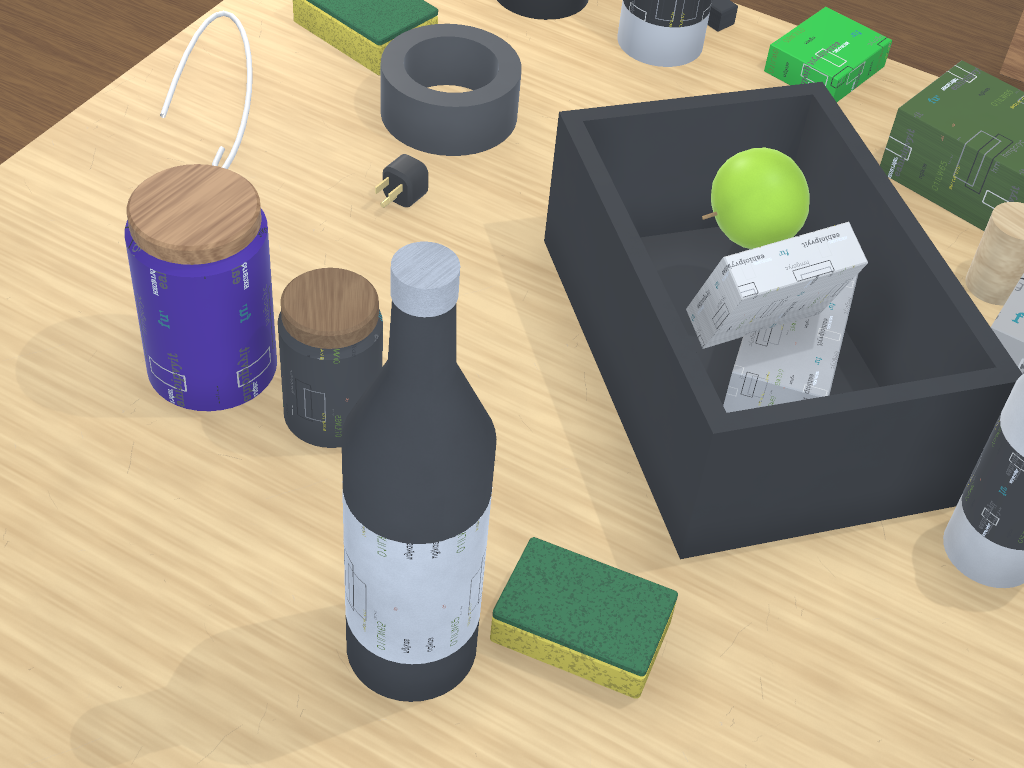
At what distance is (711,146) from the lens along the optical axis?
1054mm

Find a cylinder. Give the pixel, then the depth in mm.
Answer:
(999, 255), 1054 mm

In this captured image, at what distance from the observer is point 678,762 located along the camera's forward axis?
0.811 m

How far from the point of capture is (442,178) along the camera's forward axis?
1138 millimetres

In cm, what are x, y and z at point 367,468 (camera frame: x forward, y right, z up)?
(69.0, -6.8, -4.0)

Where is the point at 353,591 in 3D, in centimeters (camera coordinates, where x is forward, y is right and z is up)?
(77.4, -8.4, -11.0)

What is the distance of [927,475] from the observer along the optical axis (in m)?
0.912

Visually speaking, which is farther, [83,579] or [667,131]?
[667,131]

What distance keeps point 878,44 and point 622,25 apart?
0.221 metres

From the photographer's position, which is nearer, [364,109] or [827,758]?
[827,758]

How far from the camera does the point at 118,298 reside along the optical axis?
102.4 centimetres

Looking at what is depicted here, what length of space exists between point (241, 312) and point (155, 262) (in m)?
0.063

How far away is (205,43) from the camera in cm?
123.7

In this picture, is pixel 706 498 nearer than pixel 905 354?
Yes

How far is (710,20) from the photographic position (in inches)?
51.24

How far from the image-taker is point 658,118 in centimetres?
102.0

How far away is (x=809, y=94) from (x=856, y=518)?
315 mm

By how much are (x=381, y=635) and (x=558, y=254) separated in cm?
37.9
